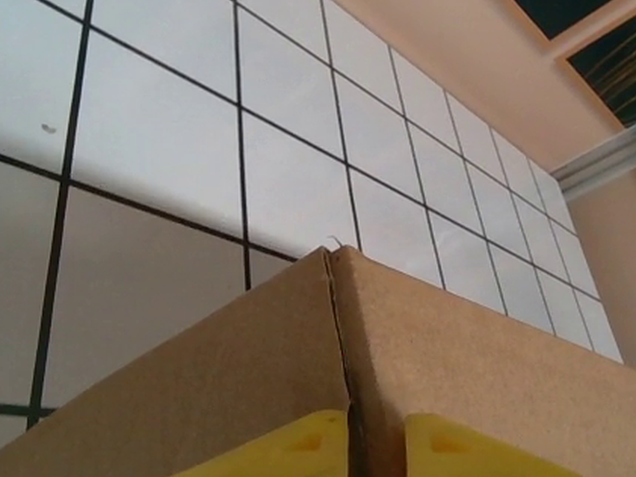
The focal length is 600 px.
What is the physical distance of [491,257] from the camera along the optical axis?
56.4cm

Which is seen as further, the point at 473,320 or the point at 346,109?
the point at 346,109

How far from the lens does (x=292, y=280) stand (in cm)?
11.6

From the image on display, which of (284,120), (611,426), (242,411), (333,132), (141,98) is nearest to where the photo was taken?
(242,411)

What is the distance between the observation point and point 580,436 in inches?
5.59

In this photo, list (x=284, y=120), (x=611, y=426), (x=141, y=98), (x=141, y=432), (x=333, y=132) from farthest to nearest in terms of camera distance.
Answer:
(x=333, y=132), (x=284, y=120), (x=141, y=98), (x=611, y=426), (x=141, y=432)

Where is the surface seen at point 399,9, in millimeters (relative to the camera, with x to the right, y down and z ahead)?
(86, -239, 615)

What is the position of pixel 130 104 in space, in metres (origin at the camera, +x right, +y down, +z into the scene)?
(-0.096, -0.069, 0.315)

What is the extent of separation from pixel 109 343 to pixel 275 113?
0.210 m

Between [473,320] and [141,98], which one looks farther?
[141,98]

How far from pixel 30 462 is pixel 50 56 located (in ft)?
0.652

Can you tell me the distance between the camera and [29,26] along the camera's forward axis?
29.0cm

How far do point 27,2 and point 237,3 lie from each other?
6.62 inches

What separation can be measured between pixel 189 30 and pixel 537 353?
311 millimetres

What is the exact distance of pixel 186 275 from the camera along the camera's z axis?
29.3 cm

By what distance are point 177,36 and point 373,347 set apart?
0.315 metres

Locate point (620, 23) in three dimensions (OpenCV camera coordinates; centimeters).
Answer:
(35.2, -25.1, 66.3)

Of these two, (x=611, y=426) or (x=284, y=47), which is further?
(x=284, y=47)

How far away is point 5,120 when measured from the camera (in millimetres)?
260

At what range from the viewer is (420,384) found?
104 mm

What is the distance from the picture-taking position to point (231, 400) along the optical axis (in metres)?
0.117

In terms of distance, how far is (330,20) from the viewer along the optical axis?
1.747ft

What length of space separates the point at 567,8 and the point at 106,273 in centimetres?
59.0
